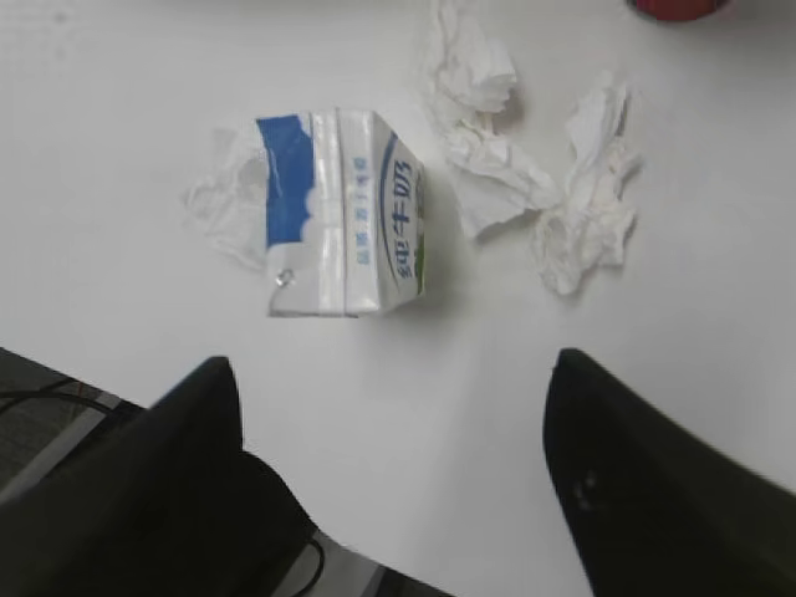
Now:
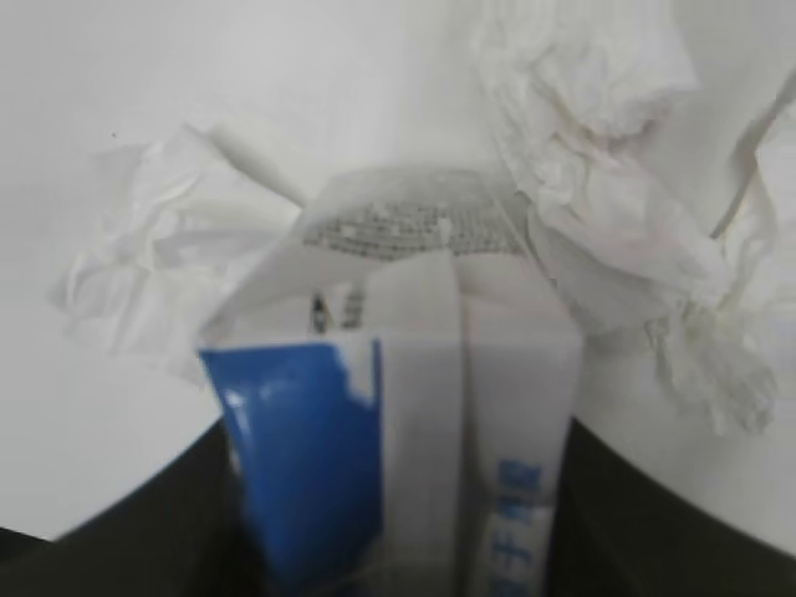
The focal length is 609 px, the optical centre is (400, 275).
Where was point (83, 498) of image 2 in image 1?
[168, 366]
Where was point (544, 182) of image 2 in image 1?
[452, 143]
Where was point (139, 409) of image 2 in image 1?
[213, 300]
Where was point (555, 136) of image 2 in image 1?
[460, 122]
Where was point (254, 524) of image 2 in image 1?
on the gripper
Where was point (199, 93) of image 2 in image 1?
[273, 106]
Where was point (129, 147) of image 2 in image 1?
[233, 129]
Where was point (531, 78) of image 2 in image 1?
[438, 81]
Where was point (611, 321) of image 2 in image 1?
[490, 219]
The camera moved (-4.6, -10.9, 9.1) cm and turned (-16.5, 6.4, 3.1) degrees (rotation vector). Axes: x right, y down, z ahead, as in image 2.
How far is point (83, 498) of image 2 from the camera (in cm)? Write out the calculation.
Same point in image 1: (168, 366)
Lens distortion: small
Without the rotation = (168, 366) rotated by (16.5, -6.4, -3.1) degrees = (88, 204)
Parallax in y = 204 - 498 = -294 px
Pixels from centre = 204 - 275 = -71 px
Depth = (focal length * move down - pixels from centre * move ahead) / parallax = (609 * (-10.9) - (-71) * 9.1) / (-294) = (-6638.1 - (-646.1)) / (-294) = -5992 / (-294) = 20.4 cm
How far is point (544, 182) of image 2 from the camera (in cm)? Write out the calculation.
Same point in image 1: (452, 143)
Lens distortion: small
Without the rotation = (452, 143) rotated by (16.5, -6.4, -3.1) degrees = (372, -59)
Parallax in y = -59 - 182 = -241 px
Pixels from centre = -59 - 275 = -334 px
Depth = (focal length * move down - pixels from centre * move ahead) / parallax = (609 * (-10.9) - (-334) * 9.1) / (-241) = (-6638.1 - (-3039.4)) / (-241) = -3598.7 / (-241) = 14.9 cm
